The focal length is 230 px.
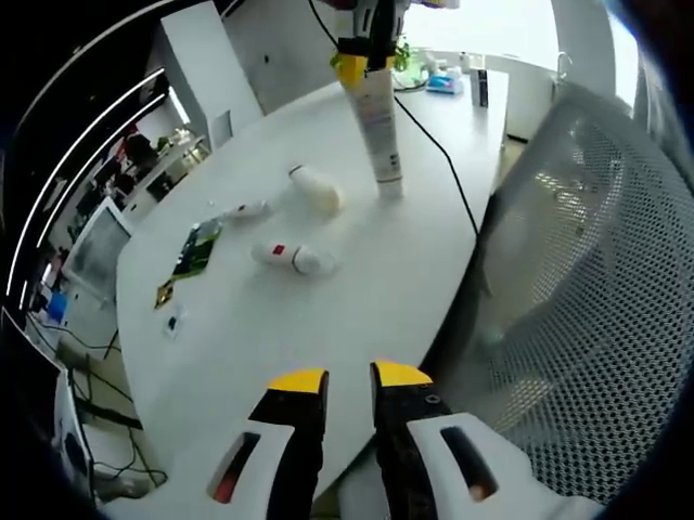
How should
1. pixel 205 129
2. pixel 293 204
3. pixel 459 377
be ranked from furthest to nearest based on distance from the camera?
pixel 205 129 → pixel 293 204 → pixel 459 377

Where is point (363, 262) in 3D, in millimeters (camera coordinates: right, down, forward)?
(15, 3, 276)

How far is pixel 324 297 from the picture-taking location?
260 millimetres

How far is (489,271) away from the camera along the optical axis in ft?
0.728

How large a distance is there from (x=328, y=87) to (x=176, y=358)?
1.544 meters

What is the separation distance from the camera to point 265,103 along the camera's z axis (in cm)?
276.0

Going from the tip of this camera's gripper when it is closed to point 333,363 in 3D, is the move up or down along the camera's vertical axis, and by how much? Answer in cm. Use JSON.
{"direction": "down", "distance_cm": 5.2}

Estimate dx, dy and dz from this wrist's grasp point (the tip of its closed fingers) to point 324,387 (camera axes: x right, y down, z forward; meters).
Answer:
(-0.010, 0.007, -0.032)

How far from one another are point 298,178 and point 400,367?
1.152 ft

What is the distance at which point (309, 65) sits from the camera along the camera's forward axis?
204.6 cm

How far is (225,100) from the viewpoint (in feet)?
6.370

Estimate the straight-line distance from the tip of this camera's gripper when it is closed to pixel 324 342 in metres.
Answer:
0.111

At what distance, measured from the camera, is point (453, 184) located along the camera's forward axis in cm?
32.1

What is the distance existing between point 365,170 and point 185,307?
401mm

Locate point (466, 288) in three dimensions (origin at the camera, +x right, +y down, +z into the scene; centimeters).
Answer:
(12.8, 3.2, 23.1)

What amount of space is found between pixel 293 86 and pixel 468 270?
10.868ft

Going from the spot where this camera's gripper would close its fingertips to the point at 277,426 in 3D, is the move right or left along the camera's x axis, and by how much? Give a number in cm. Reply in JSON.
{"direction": "left", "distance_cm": 2.3}

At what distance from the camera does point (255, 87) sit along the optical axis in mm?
2535

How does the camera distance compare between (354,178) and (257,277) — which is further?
(354,178)

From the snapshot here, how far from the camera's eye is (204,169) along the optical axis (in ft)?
2.497

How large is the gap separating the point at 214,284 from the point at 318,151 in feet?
1.237

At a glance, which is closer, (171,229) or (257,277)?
(257,277)

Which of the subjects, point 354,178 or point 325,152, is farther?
point 325,152

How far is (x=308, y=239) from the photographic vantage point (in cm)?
32.3

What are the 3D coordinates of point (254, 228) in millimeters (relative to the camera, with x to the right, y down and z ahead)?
(-171, -56, 378)

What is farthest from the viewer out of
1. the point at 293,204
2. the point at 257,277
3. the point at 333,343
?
the point at 293,204

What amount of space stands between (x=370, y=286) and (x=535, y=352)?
0.181m
